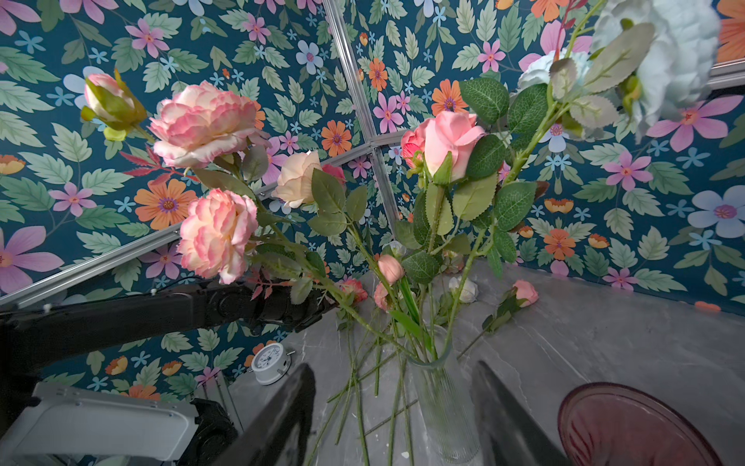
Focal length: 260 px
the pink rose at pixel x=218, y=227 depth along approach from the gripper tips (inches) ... 4.2
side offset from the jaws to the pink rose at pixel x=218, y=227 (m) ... 0.123 left
